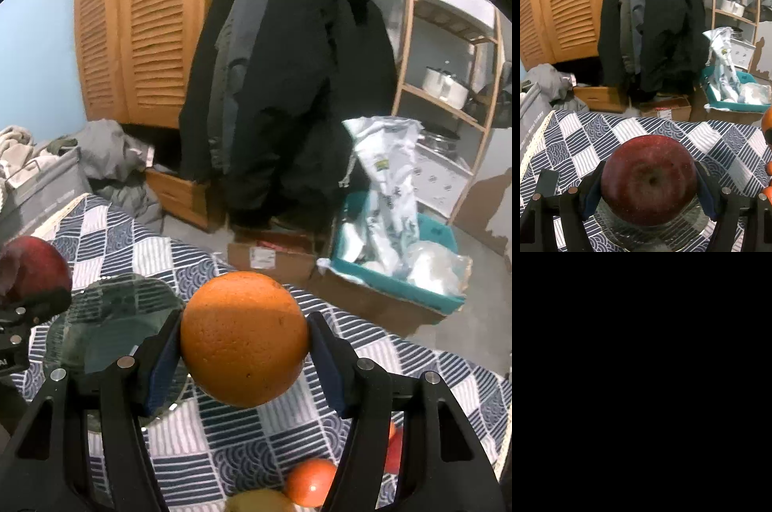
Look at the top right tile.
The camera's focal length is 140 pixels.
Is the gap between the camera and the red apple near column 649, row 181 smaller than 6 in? yes
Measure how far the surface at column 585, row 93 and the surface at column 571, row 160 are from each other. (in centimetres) Best guess: 59.9 cm.
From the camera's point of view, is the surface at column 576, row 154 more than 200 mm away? yes
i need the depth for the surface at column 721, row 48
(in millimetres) That's 404 mm.
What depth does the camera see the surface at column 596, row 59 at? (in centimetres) Roughly 73.8 cm.
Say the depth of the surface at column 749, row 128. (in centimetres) It's about 34.6 cm away.
